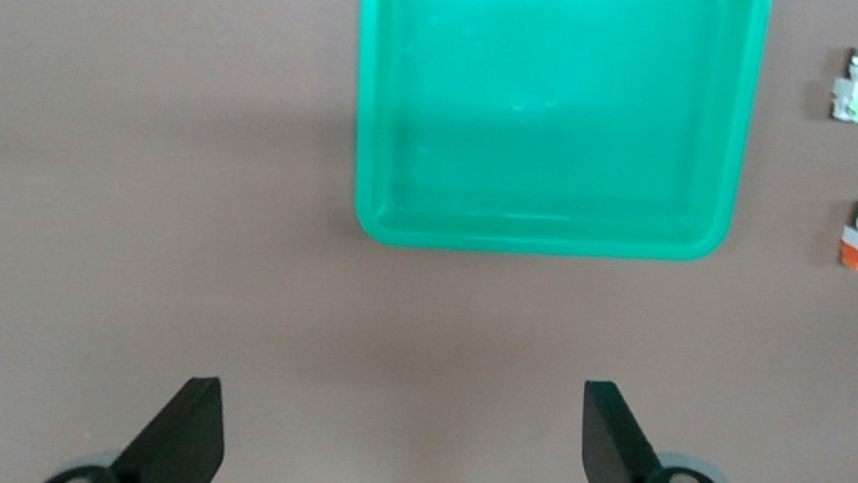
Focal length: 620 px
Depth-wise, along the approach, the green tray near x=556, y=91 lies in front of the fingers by 0.384 metres.
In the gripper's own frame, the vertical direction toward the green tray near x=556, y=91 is up.
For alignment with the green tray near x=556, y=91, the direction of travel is right.
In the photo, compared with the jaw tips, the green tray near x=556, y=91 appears higher.
